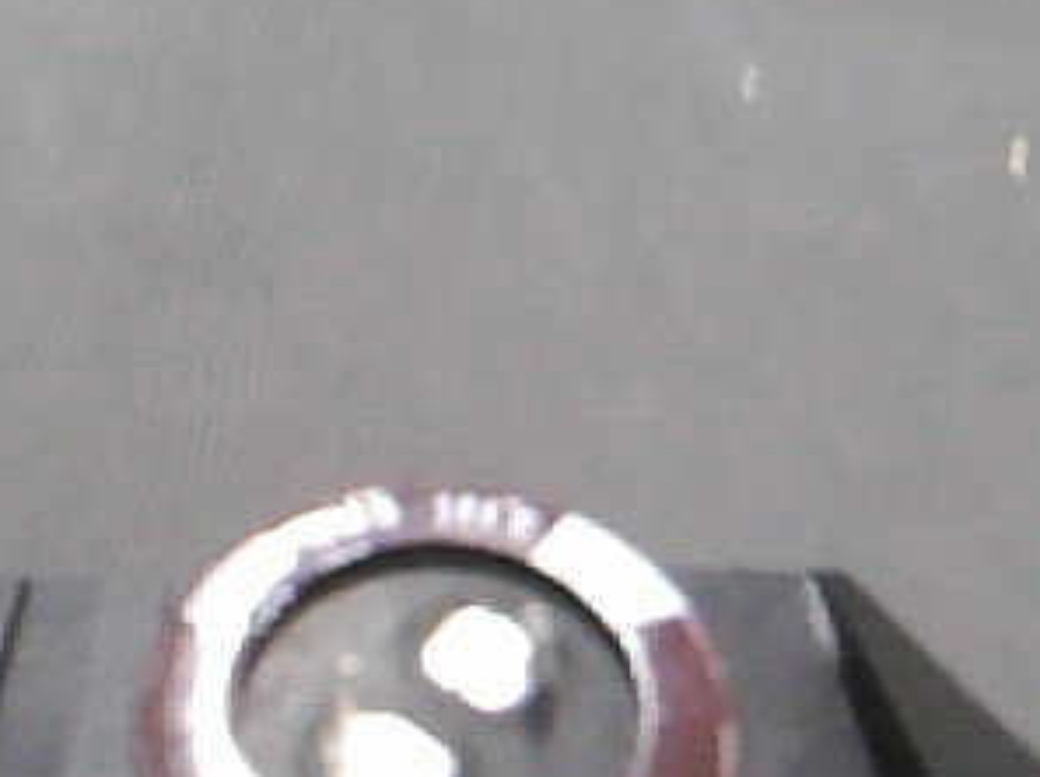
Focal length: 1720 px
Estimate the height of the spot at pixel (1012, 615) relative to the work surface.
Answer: 0 millimeters.
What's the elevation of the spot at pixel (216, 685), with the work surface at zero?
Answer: 287 millimeters.
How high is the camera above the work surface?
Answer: 364 millimeters.
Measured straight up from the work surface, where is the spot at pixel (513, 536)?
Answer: 287 millimeters.
